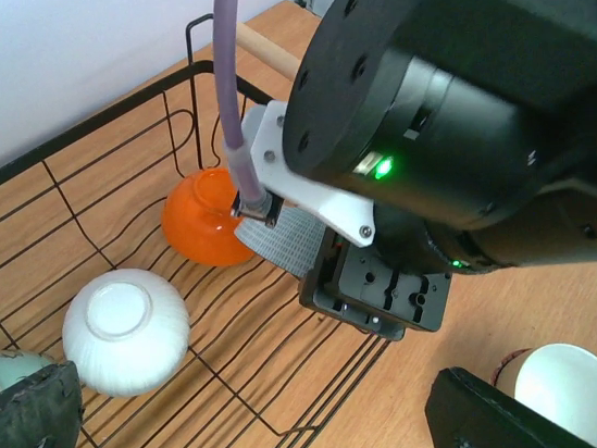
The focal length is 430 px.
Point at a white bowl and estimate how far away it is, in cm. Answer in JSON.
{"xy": [127, 321], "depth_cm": 35.9}
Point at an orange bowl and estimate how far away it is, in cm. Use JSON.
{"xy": [200, 225], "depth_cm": 42.0}
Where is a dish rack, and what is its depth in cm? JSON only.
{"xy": [1, 253], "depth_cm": 46.2}
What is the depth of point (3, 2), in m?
0.413
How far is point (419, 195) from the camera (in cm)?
11.2
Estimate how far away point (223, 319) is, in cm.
45.0
